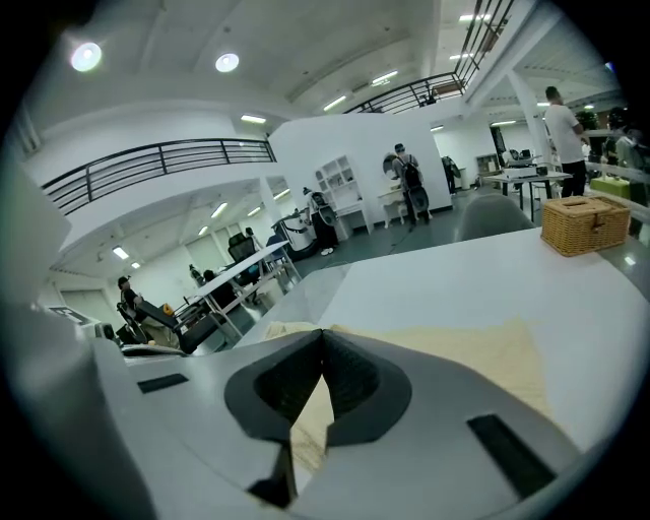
Of the point at x=352, y=238 and the point at x=219, y=344, which is a longer way from the camera?
The point at x=352, y=238
How far into the scene is the point at x=354, y=122, counting from the camera?
About 2.81 m
Give the depth of the point at x=325, y=163 relative to the camera.
About 3.51 m
Identify whichever of the point at x=345, y=156 and the point at x=284, y=163 lies farther from the camera.
The point at x=284, y=163
What is the distance between the camera and the point at x=209, y=139?
About 2.62 m
How long would a straight line from the point at x=352, y=238 to the point at x=325, y=163 be?
About 2.02 m
